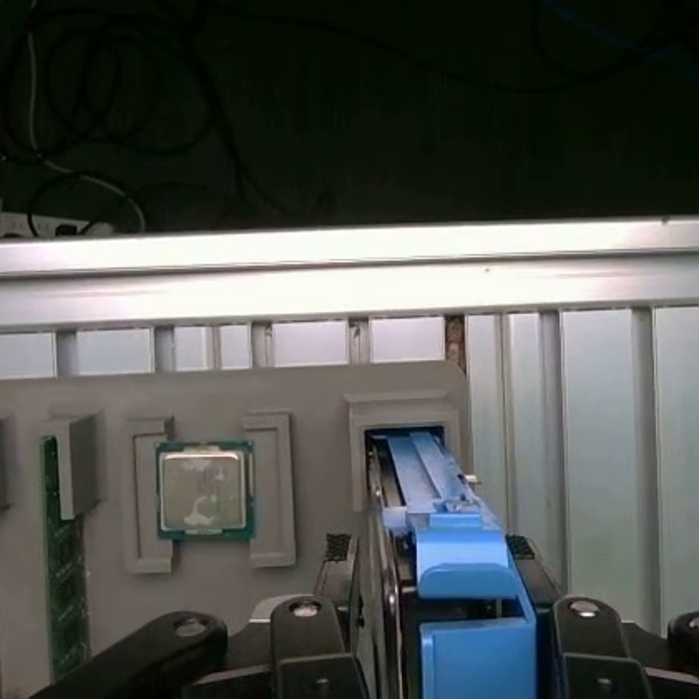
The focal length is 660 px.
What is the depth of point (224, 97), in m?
1.092
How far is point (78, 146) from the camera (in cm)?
108.6
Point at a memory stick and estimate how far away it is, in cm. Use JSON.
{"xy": [65, 568], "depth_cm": 24.1}
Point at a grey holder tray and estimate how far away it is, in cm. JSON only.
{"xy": [314, 402], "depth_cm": 26.2}
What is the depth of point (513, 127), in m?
1.116
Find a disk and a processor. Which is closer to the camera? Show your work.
Disk: pixel (437, 540), depth ≈ 12.1 cm
Processor: pixel (205, 490), depth ≈ 24.8 cm
Comparison: 12.1 < 24.8
Closer: disk
